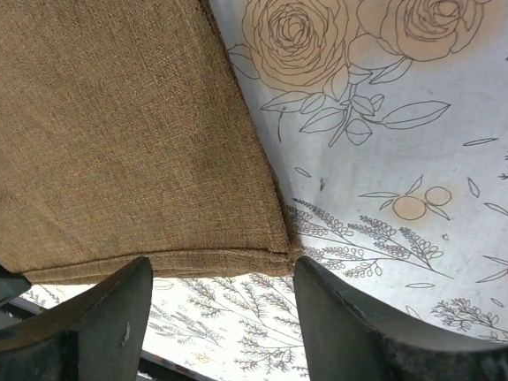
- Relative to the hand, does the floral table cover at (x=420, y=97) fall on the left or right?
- right
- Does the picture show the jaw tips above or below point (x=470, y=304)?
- above
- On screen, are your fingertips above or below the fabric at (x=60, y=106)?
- below
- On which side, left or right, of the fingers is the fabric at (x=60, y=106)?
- left
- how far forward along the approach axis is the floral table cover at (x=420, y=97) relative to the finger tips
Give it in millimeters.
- 28 millimeters
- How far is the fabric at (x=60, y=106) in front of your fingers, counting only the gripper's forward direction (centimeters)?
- 8.0 centimeters
